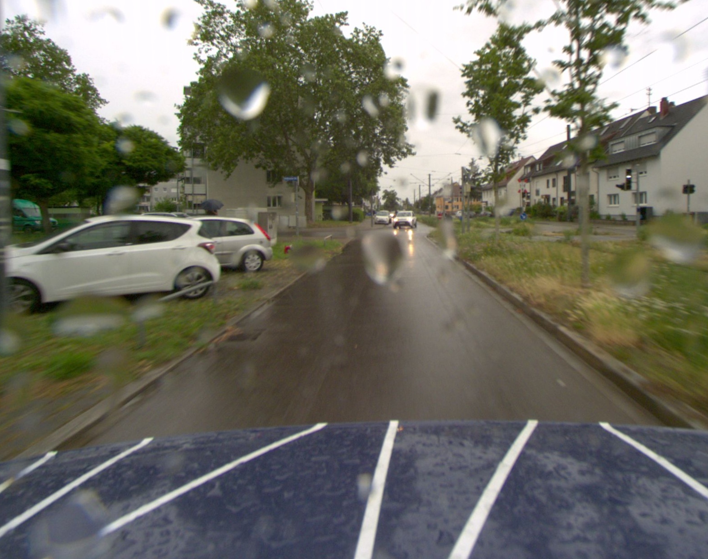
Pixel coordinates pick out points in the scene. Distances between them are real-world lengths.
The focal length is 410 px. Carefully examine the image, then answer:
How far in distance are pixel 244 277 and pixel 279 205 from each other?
34.6 metres

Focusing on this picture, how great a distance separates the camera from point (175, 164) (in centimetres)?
1681

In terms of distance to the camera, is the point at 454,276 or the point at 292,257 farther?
the point at 292,257

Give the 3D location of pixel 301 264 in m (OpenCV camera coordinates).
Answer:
(-1.59, -0.53, 13.17)

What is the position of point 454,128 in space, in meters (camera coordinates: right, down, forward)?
(2.63, -3.96, 10.09)

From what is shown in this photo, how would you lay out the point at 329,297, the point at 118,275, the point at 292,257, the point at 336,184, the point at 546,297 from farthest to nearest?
the point at 336,184 > the point at 292,257 > the point at 329,297 > the point at 118,275 > the point at 546,297

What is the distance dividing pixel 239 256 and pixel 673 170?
37.6 metres

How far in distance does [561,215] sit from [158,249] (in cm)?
4797

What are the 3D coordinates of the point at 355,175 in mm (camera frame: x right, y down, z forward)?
(249, -9222, 35555)

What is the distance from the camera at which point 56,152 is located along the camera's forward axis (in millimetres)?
11300

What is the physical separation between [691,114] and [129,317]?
43.1 m

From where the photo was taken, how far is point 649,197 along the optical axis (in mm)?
33645

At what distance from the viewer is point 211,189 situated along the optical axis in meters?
41.4

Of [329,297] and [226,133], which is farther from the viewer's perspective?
[226,133]

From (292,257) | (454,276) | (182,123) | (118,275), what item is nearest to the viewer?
(118,275)

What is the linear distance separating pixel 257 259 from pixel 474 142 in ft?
24.3

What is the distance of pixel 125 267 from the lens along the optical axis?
7.10 metres

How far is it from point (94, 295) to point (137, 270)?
2.19ft

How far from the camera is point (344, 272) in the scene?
11474 millimetres

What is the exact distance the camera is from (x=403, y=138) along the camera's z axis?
36782 millimetres

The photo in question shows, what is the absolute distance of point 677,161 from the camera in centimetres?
3129

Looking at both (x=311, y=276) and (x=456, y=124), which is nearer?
(x=456, y=124)

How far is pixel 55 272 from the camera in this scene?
664 centimetres
